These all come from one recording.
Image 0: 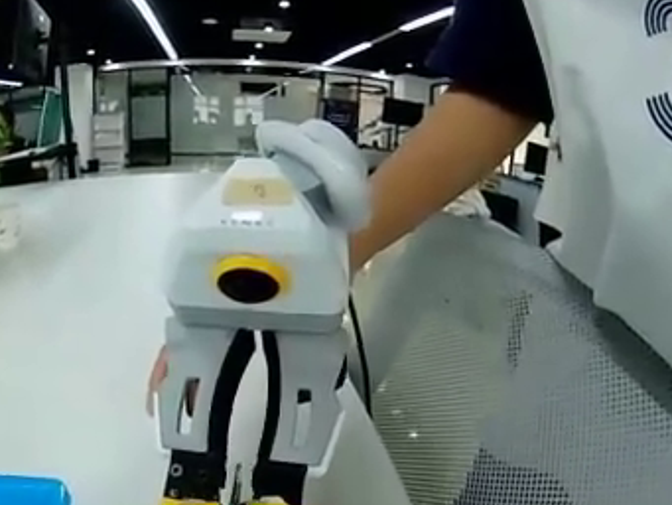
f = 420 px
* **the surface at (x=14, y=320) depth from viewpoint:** 37 cm
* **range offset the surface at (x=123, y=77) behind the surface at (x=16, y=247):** 444 cm
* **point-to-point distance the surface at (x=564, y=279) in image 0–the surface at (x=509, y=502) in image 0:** 15 cm
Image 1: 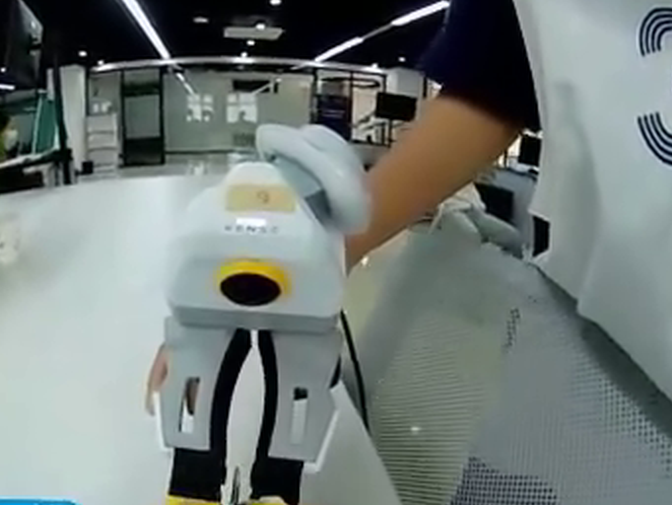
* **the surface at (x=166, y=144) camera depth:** 558 cm
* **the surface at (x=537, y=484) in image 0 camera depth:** 23 cm
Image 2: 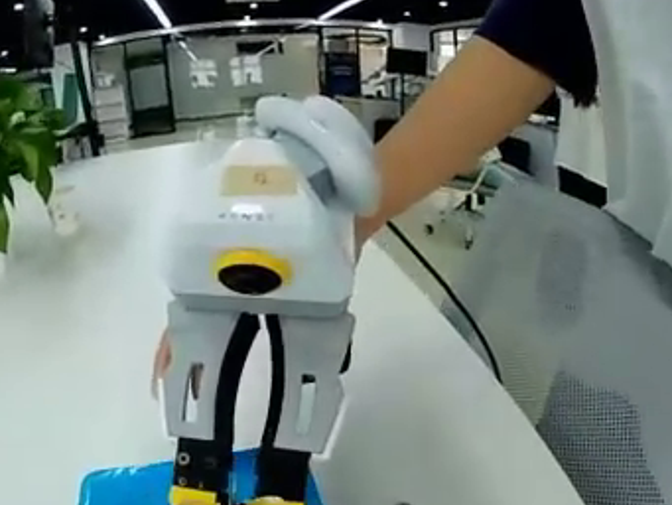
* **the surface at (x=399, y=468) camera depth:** 25 cm
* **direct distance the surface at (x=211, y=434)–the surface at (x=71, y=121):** 178 cm
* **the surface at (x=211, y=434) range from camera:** 16 cm
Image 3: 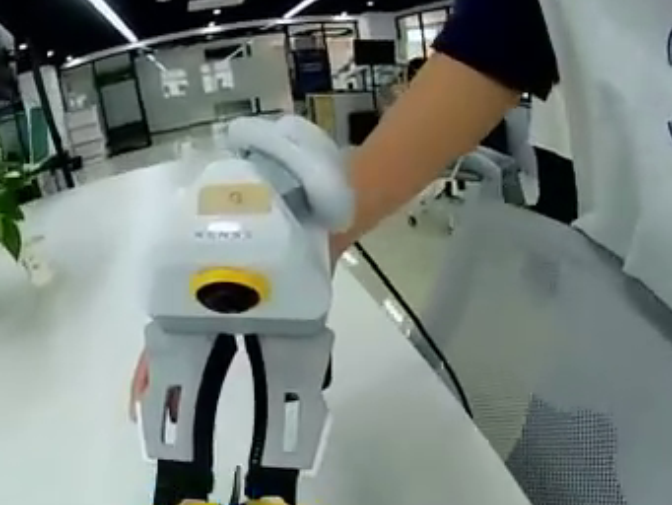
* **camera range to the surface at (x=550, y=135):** 151 cm
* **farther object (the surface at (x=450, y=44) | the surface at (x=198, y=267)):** the surface at (x=450, y=44)
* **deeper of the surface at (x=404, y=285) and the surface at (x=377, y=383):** the surface at (x=404, y=285)
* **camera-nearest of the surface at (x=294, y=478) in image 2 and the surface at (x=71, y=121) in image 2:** the surface at (x=294, y=478) in image 2
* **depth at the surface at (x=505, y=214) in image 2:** 42 cm
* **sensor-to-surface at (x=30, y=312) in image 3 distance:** 54 cm
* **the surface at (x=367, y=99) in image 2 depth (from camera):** 552 cm
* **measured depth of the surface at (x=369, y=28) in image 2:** 593 cm
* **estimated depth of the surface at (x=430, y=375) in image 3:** 39 cm
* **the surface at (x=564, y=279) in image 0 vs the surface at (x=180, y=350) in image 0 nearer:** the surface at (x=180, y=350) in image 0
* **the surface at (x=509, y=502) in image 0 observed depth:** 23 cm
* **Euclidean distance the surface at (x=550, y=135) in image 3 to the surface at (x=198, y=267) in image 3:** 175 cm
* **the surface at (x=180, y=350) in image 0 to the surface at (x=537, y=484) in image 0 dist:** 24 cm
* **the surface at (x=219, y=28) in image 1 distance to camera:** 503 cm
